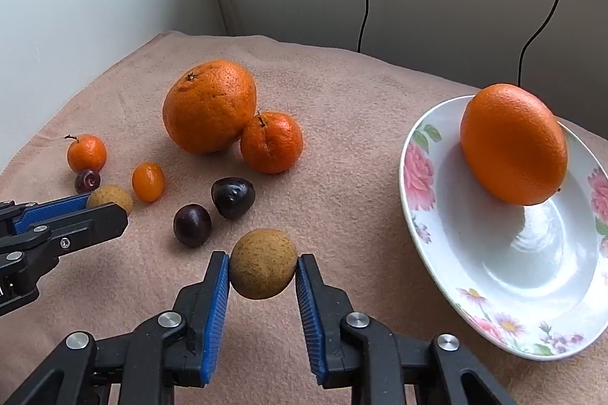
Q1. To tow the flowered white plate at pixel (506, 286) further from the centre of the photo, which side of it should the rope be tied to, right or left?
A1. Right

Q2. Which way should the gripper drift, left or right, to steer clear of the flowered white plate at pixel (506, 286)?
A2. Left

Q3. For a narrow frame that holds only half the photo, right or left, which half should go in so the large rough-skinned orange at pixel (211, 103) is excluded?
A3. Right

